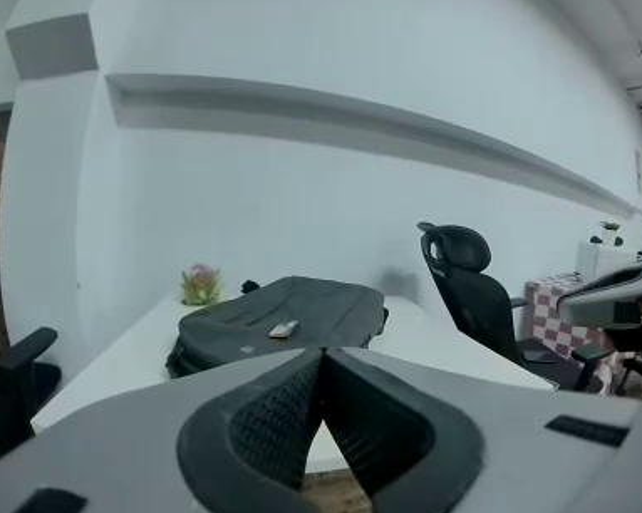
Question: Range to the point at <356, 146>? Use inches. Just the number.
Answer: 39.5

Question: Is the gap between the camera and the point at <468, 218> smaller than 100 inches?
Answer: Yes.

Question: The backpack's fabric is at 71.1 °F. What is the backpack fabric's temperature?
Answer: The backpack's fabric is at 71.1 °F.

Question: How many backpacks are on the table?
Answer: Just one.

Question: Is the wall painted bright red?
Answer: No, the wall is white.

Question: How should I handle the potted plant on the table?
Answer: Grip it gently by its base and keep it upright so the leaves aren't crushed.

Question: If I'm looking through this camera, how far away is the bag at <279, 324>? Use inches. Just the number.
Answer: 20.7

